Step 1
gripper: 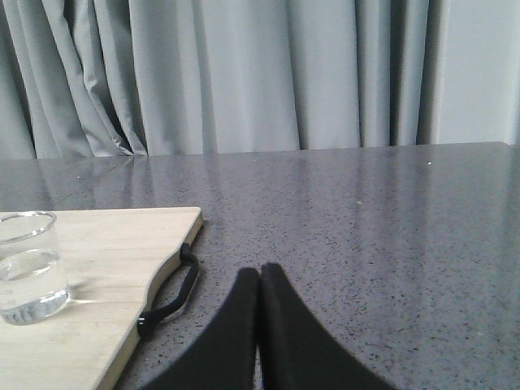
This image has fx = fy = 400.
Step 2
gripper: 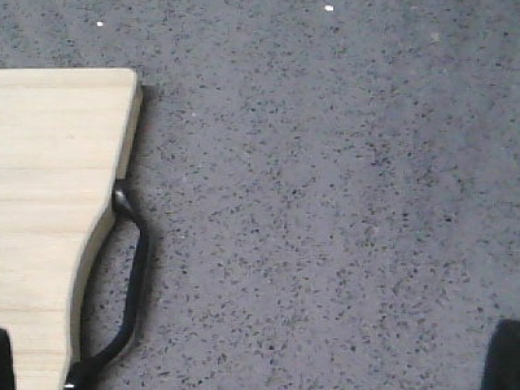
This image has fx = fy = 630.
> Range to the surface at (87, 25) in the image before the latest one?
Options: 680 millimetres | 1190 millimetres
680 millimetres
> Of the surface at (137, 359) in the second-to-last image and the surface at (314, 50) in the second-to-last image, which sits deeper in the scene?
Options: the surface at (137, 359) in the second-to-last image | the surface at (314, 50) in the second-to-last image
the surface at (314, 50) in the second-to-last image
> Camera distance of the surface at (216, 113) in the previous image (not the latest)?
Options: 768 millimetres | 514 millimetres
768 millimetres
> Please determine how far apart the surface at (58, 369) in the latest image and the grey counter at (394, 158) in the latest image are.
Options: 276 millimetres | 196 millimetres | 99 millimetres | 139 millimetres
196 millimetres
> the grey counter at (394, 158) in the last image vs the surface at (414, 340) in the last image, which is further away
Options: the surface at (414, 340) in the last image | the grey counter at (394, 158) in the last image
the grey counter at (394, 158) in the last image
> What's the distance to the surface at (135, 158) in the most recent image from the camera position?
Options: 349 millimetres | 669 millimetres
349 millimetres
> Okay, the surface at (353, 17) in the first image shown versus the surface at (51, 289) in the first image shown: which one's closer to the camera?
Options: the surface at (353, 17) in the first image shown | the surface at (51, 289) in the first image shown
the surface at (51, 289) in the first image shown
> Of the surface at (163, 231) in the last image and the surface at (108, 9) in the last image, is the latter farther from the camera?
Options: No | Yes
Yes
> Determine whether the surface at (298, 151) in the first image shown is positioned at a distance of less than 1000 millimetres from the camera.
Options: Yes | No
Yes
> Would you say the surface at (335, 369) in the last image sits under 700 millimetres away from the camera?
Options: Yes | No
Yes
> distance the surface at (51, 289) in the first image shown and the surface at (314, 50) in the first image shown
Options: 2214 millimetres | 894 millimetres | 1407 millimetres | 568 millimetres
568 millimetres
